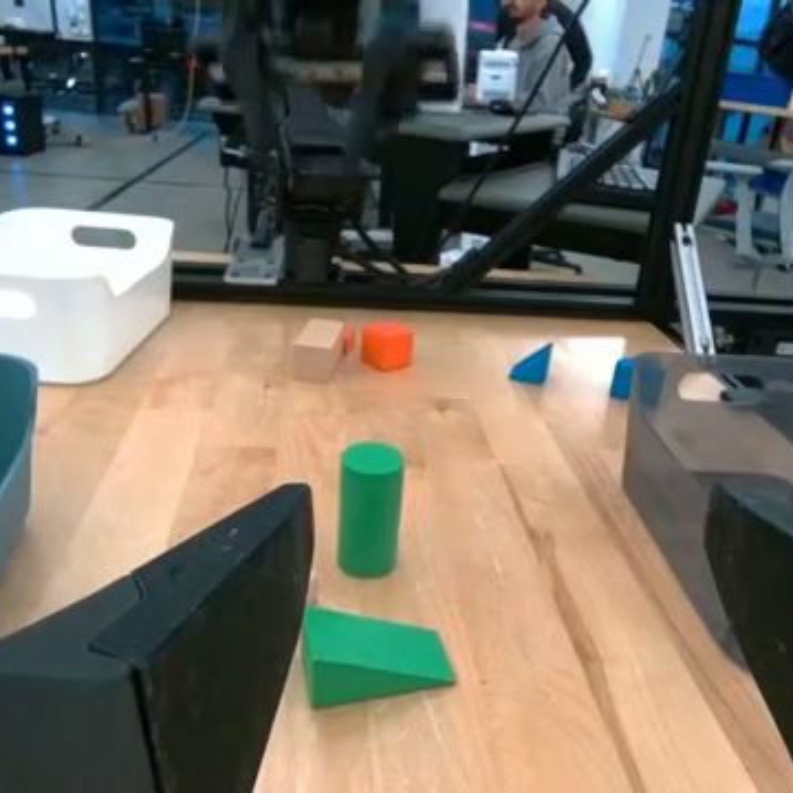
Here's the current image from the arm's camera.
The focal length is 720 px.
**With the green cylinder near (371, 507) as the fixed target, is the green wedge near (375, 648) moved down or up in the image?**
up

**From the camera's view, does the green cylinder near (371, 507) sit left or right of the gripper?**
left

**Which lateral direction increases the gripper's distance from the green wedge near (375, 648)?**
right

